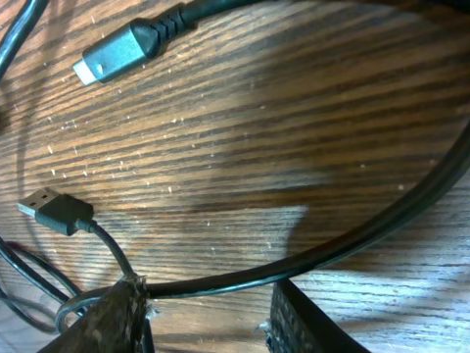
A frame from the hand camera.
Query: Is the gripper pointing at the black USB plug at (135, 43) tightly enough, meaning within 4 cm? Write 1 for yes and 0 for no.
Result: 0
Query: Going 1 cm along the direction the fingers point: short of the black USB plug at (135, 43) still? Write 1 for yes and 0 for no.
Result: 1
